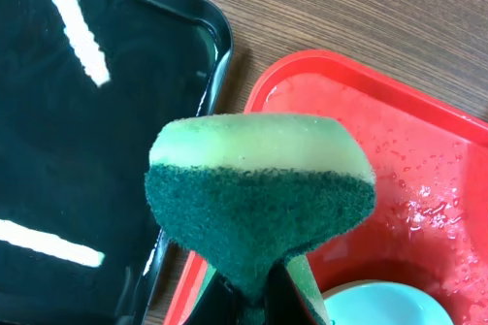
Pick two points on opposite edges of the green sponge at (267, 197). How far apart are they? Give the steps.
Real size ≈ 4.2 cm
Opposite edges: (206, 116), (308, 250)
Apparent size = √((308 − 206)² + (250 − 116)²) = 168 px
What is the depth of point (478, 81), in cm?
25.3
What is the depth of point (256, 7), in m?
0.219
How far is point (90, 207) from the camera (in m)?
0.231
